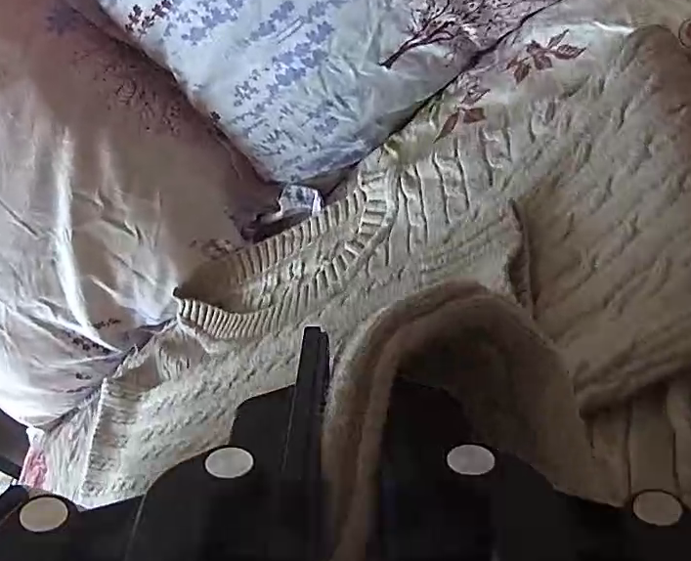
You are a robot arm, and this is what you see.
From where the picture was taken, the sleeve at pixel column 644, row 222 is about 17.7 cm away.
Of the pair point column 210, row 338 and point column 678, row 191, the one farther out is point column 210, row 338.
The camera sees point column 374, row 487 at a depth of 8.9 cm.
